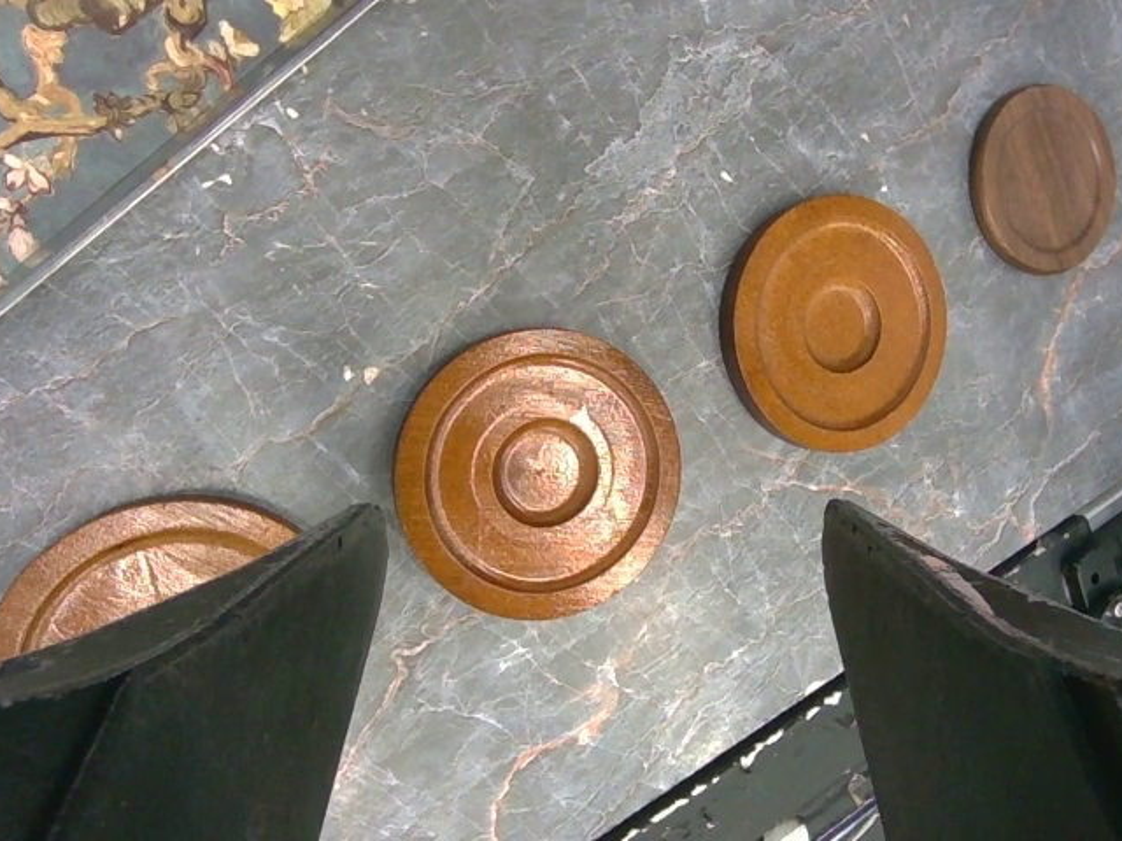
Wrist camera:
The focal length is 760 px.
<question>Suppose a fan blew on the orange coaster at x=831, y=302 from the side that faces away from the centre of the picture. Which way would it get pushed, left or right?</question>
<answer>left</answer>
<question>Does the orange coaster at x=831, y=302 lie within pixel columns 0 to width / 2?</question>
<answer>no</answer>
